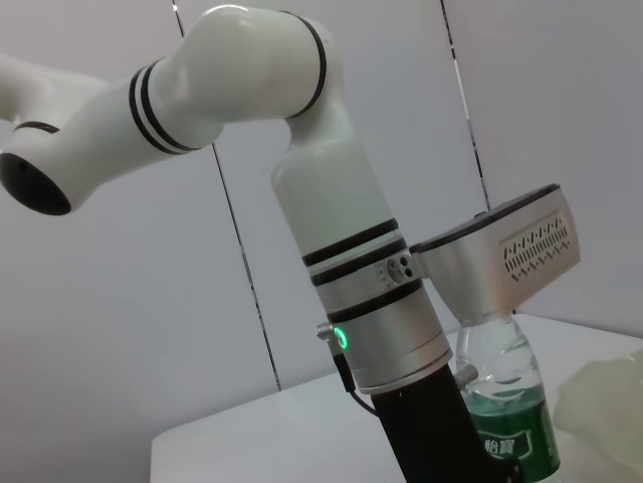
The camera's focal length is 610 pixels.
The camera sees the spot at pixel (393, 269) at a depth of 35.1 centimeters.
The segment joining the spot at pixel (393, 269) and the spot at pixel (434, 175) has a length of 63.6 centimeters.
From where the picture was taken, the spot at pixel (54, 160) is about 39.8 centimeters away.
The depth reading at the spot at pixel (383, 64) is 93.5 centimeters.
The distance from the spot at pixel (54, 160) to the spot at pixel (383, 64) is 63.6 centimeters.
